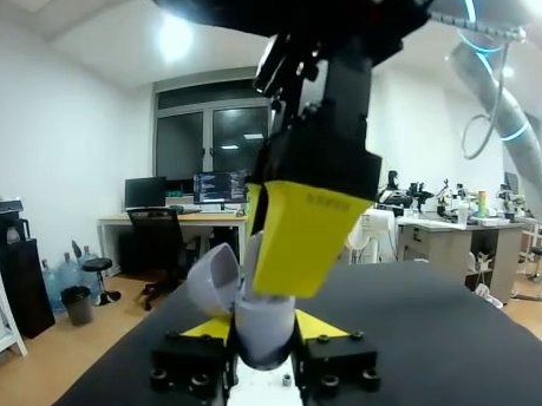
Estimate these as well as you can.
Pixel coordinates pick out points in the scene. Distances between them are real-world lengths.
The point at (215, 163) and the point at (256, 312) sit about 3.15 m from each other.
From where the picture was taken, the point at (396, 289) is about 0.48 m away.
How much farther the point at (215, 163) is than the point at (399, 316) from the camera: 2.75 m.
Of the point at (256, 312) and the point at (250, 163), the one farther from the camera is the point at (250, 163).
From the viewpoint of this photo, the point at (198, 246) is 2.13 m away.
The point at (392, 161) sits 2.59 m from the camera.
